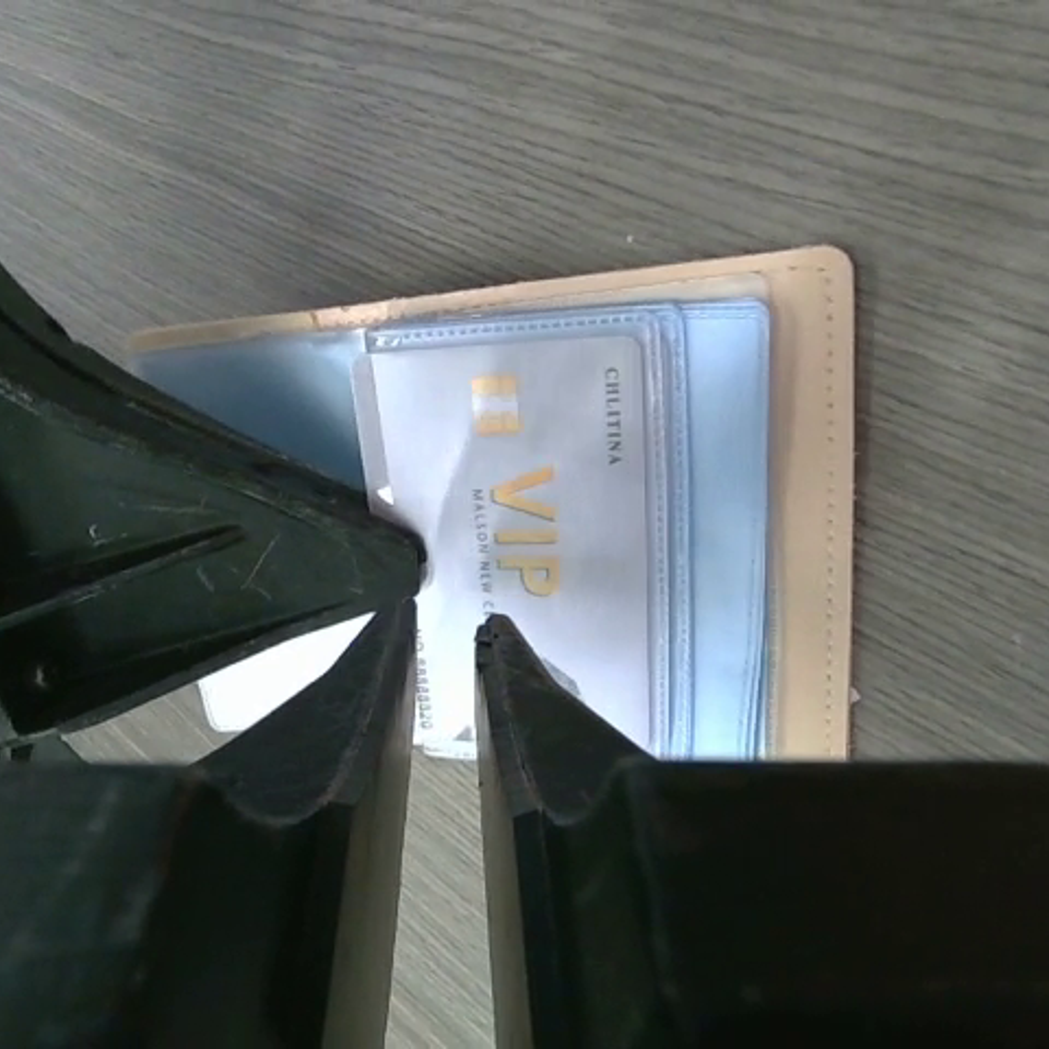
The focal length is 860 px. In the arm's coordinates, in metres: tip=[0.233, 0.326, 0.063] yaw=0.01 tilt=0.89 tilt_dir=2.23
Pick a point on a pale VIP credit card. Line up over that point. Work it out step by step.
Pale VIP credit card: at (510, 457)
Going straight down, the gripper lands at: (515, 595)
Gap right in the image ≈ -0.001 m
Gap up in the image ≈ 0.027 m
Image right, in the arm's axes = (cos(yaw), sin(yaw)) = (cos(0.01), sin(0.01)) = (1.000, 0.010)
Image up, in the arm's axes = (-sin(yaw), cos(yaw)) = (-0.010, 1.000)
Move = gap right × image right + gap up × image up = -0.001 × (1.000, 0.010) + 0.027 × (-0.010, 1.000) = (-0.001, 0.027) m
New position = tip + move = (0.233, 0.326) + (-0.001, 0.027) = (0.232, 0.353) m
Length of the move = √((-0.001)² + 0.027²) = 0.027 m
Lined up already (within 0.02 m)? 0.027 ≥ 0.02, so no
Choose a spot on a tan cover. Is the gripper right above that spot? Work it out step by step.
Tan cover: at (807, 283)
Going straight down, the gripper lands at: (515, 595)
Gap right in the image ≈ 0.045 m
Gap up in the image ≈ 0.060 m
Image right, in the arm's axes = (cos(yaw), sin(yaw)) = (cos(0.01), sin(0.01)) = (1.000, 0.010)
Image up, in the arm's axes = (-sin(yaw), cos(yaw)) = (-0.010, 1.000)
Move = gap right × image right + gap up × image up = 0.045 × (1.000, 0.010) + 0.060 × (-0.010, 1.000) = (0.044, 0.060) m
New position = tip + move = (0.233, 0.326) + (0.044, 0.060) = (0.277, 0.386) m
Length of the move = √(0.044² + 0.060²) = 0.074 m
Lined up (within 0.02 m)? 0.074 ≥ 0.02, so no
